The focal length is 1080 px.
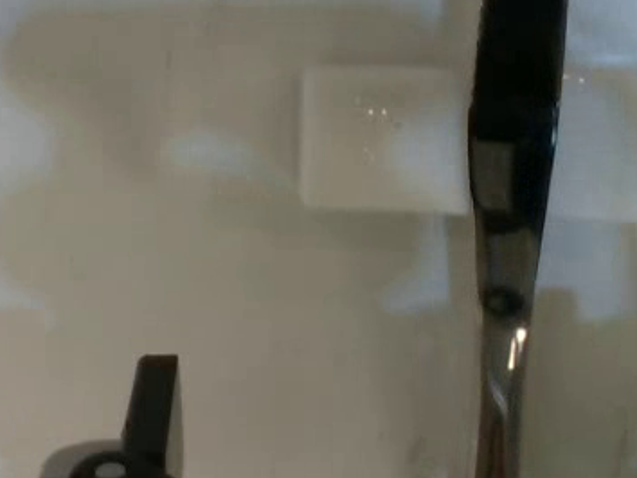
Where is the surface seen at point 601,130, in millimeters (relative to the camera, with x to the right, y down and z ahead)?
(57, -22, 226)

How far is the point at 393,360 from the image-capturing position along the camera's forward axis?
25.3 cm

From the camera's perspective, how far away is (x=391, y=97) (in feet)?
0.759

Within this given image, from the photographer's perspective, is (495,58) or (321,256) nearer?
(495,58)

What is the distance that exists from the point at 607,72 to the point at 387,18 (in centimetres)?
4.7

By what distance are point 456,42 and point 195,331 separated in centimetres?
8.9

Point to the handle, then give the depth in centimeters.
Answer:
(502, 430), 24.8 centimeters

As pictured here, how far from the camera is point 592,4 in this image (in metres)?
0.233

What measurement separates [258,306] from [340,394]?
0.028 m

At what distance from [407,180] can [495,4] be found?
4.2 cm

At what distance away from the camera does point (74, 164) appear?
251mm

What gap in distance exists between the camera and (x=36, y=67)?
0.811 ft

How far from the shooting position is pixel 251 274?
0.252 m

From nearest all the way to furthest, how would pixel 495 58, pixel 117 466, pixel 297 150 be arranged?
pixel 117 466, pixel 495 58, pixel 297 150

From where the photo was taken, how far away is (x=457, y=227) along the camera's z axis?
24.5 cm

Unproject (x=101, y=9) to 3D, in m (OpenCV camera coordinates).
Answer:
(-0.049, -0.052, 0.243)

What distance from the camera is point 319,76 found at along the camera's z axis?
0.234m

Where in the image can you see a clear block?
[382, 137]
